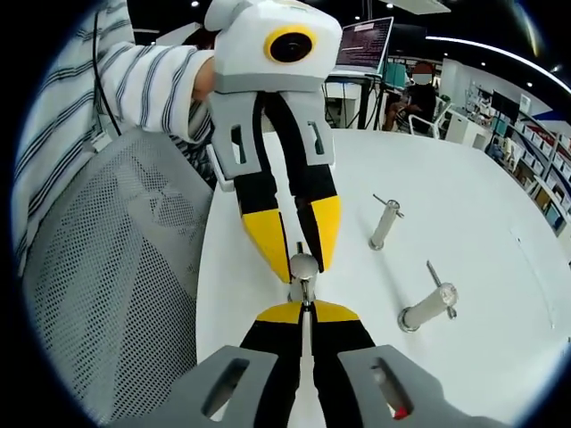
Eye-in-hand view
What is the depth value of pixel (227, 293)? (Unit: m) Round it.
Approximately 0.16 metres.

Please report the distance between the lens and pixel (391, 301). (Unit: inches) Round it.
Approximately 6 inches.

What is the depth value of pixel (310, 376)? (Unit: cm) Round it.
Approximately 11 centimetres.

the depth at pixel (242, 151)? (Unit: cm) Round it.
Approximately 10 centimetres.

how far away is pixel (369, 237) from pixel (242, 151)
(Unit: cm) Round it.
Approximately 17 centimetres.

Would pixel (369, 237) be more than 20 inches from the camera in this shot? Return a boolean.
False

